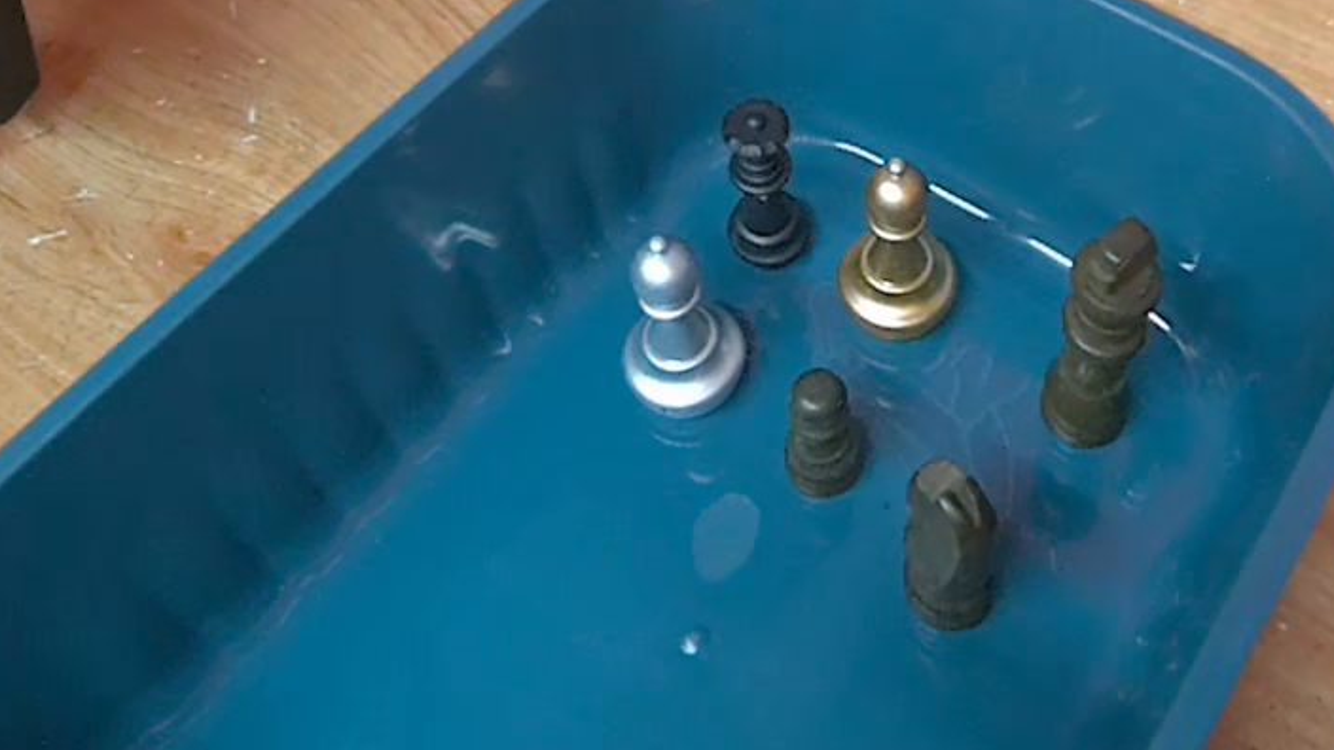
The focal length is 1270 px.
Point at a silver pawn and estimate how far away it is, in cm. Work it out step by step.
Location: (692, 351)
Edges: (680, 414), (694, 256)
Size in pixels = sqrt((694 - 680)^2 + (414 - 256)^2) = 159 px
Real size: about 3.3 cm
Depth = focal length * real size / size in pixels = 1270 * 3.3 / 159 = 26.4 cm
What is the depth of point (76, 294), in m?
0.297
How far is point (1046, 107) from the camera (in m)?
0.264
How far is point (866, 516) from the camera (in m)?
0.252
